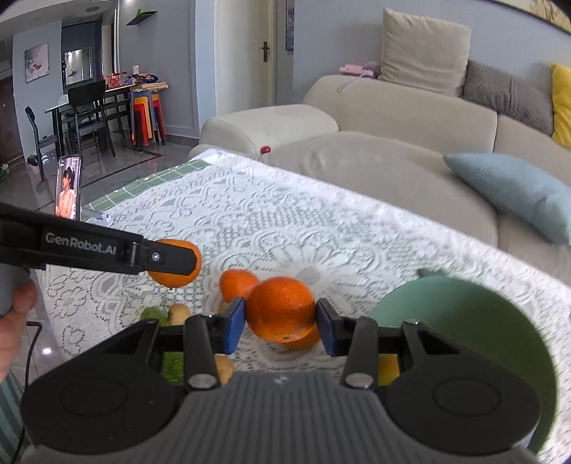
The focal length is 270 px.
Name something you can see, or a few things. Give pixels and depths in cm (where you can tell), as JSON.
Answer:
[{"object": "green leaf", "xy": [153, 314]}, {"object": "green colander bowl", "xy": [474, 321], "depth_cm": 20.8}, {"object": "stand", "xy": [100, 217], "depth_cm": 43.1}]

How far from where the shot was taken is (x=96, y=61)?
307.7 cm

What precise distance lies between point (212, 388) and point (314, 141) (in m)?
0.934

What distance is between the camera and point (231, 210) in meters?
0.481

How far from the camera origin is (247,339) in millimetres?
261

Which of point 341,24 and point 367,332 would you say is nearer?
point 367,332

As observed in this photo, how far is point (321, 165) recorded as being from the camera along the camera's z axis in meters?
0.693

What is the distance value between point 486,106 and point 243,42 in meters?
2.376

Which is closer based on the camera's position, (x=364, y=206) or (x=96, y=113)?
(x=364, y=206)

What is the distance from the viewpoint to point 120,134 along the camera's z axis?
10.222 ft

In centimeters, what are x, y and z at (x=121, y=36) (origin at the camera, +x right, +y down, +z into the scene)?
(-220.3, -279.8, 235.1)

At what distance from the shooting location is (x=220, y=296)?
30.8cm

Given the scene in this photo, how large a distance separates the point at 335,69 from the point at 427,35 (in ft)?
1.943

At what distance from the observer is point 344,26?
1.117 metres

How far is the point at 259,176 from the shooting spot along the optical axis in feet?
2.042

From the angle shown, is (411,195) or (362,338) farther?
(411,195)

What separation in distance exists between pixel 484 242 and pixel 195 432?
23.88 inches

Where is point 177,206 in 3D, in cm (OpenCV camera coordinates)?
(-20.2, -6.7, 49.2)
